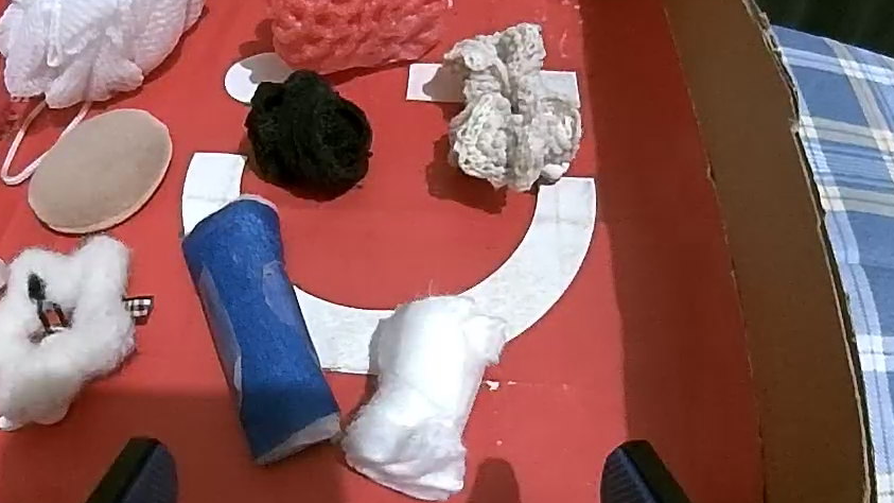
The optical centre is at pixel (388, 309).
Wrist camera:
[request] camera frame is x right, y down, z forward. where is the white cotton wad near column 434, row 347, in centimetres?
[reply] (1.2, 1.8, 15.9)
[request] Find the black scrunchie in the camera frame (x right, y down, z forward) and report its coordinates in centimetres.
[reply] (-2.1, -4.1, 18.8)
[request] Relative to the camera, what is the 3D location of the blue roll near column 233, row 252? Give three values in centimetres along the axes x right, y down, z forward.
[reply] (-4.2, -0.7, 18.1)
